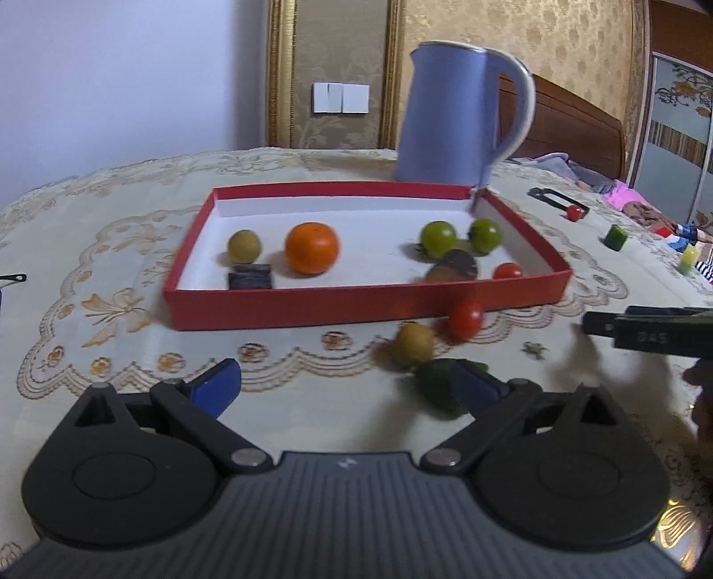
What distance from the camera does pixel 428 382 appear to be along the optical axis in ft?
0.529

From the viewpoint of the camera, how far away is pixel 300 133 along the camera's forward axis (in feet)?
2.784

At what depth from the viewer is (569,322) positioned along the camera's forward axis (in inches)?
8.96

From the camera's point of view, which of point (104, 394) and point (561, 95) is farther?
point (561, 95)

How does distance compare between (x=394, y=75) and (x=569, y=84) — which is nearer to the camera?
(x=394, y=75)

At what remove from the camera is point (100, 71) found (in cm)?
56.6

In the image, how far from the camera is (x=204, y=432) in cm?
6.7

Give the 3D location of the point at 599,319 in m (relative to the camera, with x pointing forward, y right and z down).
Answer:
(0.194, 0.188, 0.028)

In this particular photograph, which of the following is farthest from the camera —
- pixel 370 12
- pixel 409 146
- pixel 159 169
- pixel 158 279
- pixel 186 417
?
pixel 370 12

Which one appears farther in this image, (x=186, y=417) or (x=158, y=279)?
(x=158, y=279)

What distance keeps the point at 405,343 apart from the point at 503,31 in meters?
1.424

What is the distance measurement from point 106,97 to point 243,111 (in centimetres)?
41.3

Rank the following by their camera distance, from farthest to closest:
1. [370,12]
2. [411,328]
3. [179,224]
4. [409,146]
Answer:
[370,12] → [409,146] → [179,224] → [411,328]

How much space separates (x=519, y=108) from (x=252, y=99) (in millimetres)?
731

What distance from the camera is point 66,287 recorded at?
0.218 metres

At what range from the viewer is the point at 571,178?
1.112 m

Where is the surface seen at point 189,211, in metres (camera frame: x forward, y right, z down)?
(0.352, -0.184, -0.083)

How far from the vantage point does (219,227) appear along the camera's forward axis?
315mm

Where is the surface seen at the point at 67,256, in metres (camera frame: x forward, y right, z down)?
(0.260, -0.298, -0.027)

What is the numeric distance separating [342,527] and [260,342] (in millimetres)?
162

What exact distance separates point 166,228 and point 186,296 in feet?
0.569

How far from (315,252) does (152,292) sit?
0.131 meters

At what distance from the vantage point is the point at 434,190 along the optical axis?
0.369m
